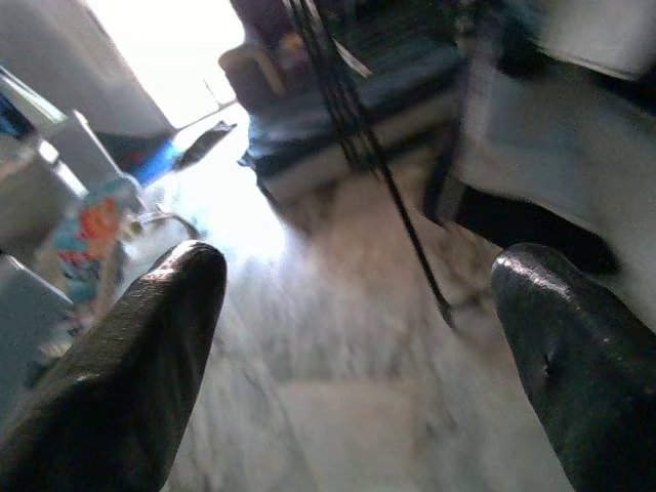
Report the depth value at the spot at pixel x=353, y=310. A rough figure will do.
111 cm

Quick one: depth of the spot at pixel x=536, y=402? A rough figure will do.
8 cm

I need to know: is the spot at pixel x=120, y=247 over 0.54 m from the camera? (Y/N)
Y

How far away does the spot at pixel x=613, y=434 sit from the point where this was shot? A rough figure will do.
6 cm

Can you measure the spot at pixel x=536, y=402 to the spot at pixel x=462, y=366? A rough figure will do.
87 cm

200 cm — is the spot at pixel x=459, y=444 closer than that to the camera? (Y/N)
Y

